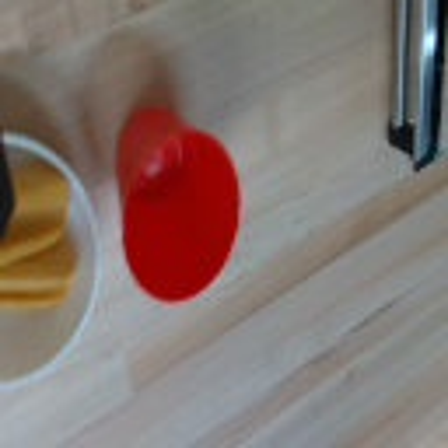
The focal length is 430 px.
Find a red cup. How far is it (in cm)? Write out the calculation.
Pixel: (180, 190)
Edges: (124, 208), (239, 197)
Size in pixels = √((239 - 124)² + (208 - 197)²) = 116 px
Physical size ≈ 8.3 cm
Depth = focal length · physical size / size in pixels = 430 · 8.3 / 116 = 30.8 cm
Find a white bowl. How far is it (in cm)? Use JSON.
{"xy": [33, 344], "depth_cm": 29.3}
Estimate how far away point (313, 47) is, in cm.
33.9
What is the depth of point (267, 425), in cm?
45.3
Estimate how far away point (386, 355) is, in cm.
50.1
